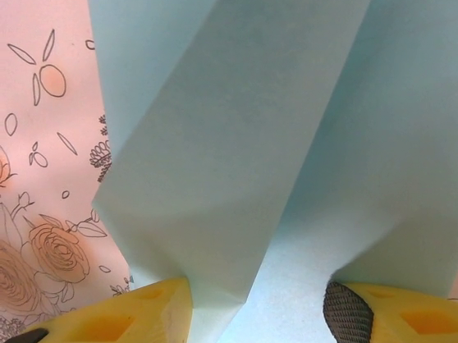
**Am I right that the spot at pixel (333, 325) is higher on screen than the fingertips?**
No.

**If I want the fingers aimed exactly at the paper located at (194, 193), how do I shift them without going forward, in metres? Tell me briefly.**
Slide 0.021 m to the left and 0.028 m up.

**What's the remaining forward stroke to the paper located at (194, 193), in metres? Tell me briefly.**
I'd say 0.008 m.

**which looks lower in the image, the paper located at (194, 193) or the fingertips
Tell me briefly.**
In the image, the fingertips appear lower than the paper located at (194, 193).

